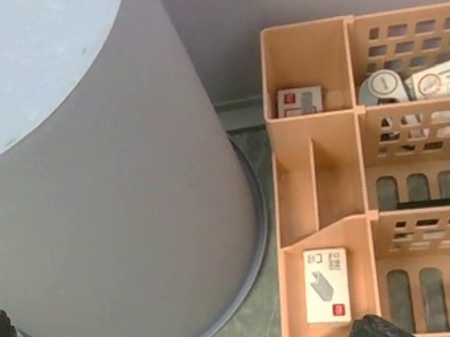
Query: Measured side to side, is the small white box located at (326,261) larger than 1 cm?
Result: Yes.
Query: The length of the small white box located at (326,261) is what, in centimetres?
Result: 5.3 cm.
